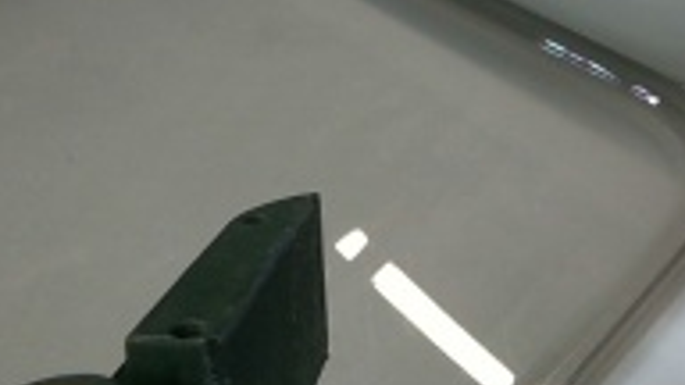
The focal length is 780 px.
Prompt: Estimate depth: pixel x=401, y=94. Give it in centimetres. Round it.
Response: 22

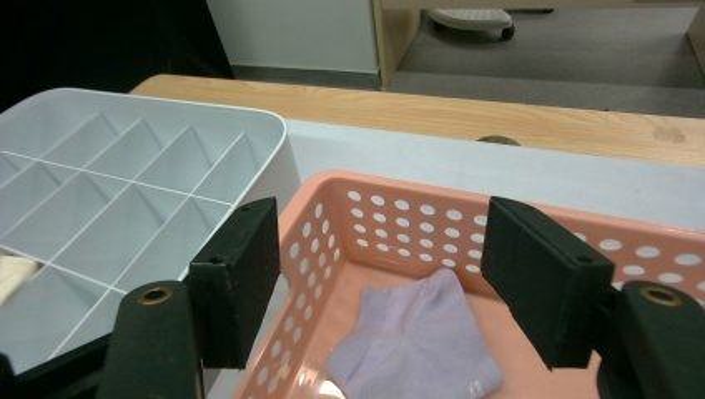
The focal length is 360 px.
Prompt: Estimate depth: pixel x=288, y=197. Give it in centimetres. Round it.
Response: 28

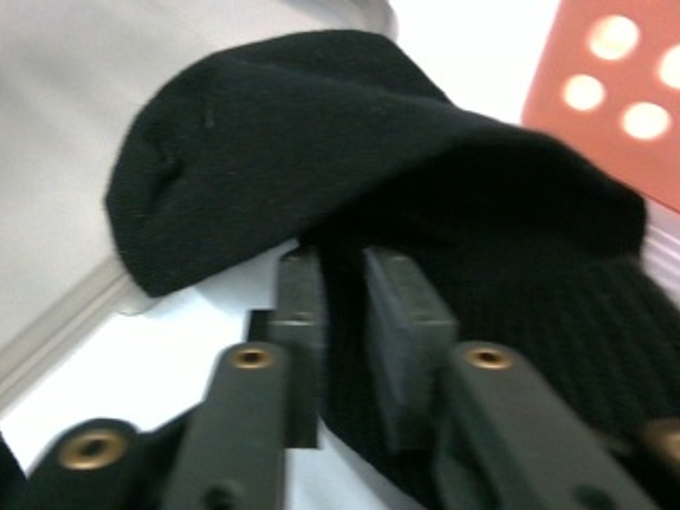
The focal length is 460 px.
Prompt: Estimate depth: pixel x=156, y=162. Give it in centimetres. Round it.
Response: 10

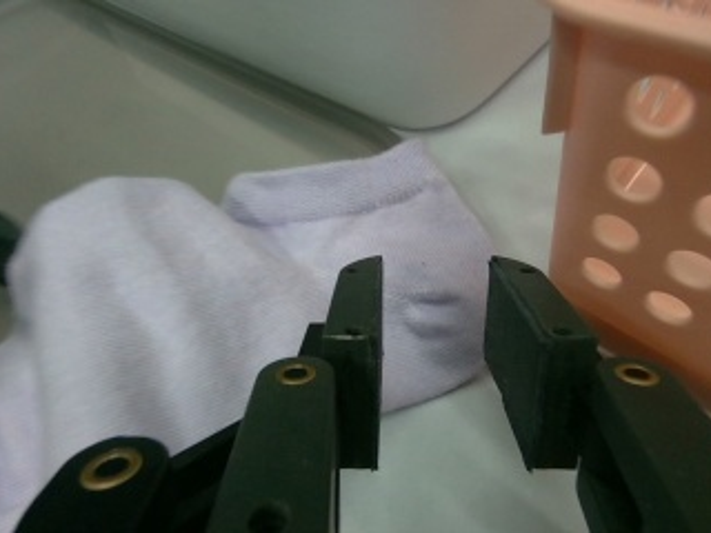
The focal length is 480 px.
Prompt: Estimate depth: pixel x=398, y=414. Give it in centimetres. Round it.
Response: 12

